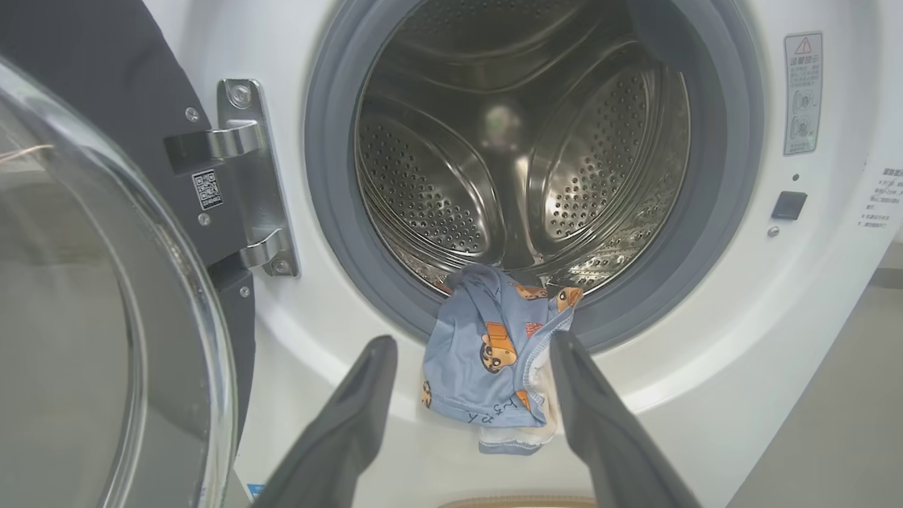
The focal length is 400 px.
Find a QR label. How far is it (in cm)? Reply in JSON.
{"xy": [208, 189], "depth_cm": 22.4}
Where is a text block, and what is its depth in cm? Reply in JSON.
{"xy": [888, 198], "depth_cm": 27.8}
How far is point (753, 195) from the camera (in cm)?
29.3
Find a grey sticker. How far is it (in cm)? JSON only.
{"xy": [803, 91], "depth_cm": 25.5}
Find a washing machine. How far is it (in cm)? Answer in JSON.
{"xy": [775, 354], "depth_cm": 35.0}
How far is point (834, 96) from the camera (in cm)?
25.4
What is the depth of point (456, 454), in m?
0.403
